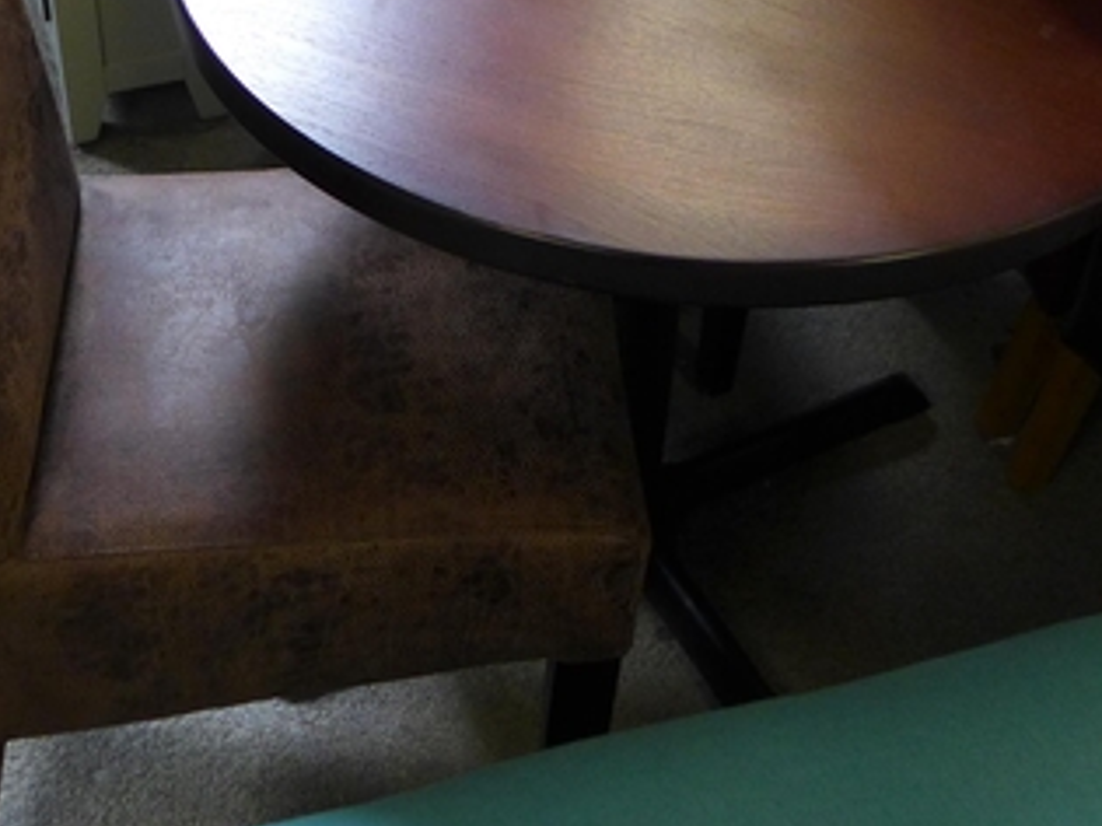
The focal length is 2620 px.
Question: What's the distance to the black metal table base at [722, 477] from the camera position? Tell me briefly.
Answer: Maybe 249 cm.

